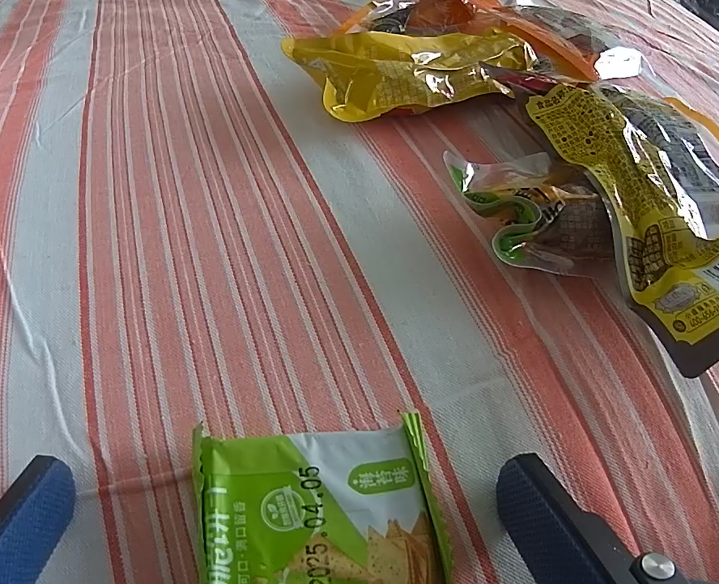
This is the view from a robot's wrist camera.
1. is there a long yellow-and-black packet here
Write 1 for yes and 0 for no.
1
2. Work out how far the yellow packet seen at 405,80 is from the camera's viewpoint. Not visible? Then just say 'skip'.
Approximately 19.0 cm
3. Checking: how far is the spot at 265,90 from my camera right now?
Approximately 21.0 cm
4. Does this frame include the small green-edged packet? Write 1 for yes and 0 for no.
1
5. Work out how far the spot at 294,106 is from the camera's viewpoint.
Approximately 20.3 cm
6. Find a green cracker packet. Give the pixel, then the depth in cm. Not visible? Then just say 'skip'.
324,550, 9.0 cm
